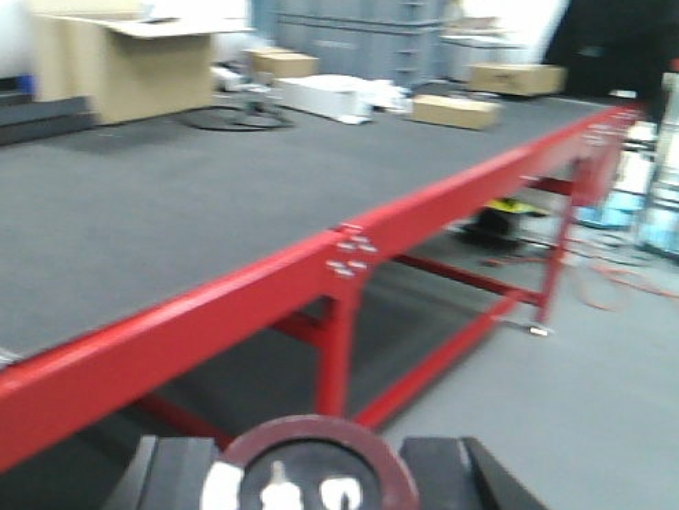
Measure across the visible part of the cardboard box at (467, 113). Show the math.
Actual size ≈ 22.4 cm
Endpoints: (413, 106), (497, 117)
Size in pixels = √((497 - 413)² + (117 - 106)²) = 85 px
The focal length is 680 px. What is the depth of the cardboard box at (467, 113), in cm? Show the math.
Distance from the camera = focal length × actual size / size in pixels = 680 × 22.4 / 85 = 179.2 cm
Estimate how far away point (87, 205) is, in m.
1.027
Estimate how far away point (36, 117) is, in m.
1.331
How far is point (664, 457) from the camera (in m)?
2.602
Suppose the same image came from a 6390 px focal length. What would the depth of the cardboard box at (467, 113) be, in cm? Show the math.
Distance from the camera = focal length × actual size / size in pixels = 6390 × 22.4 / 85 = 1684.0 cm
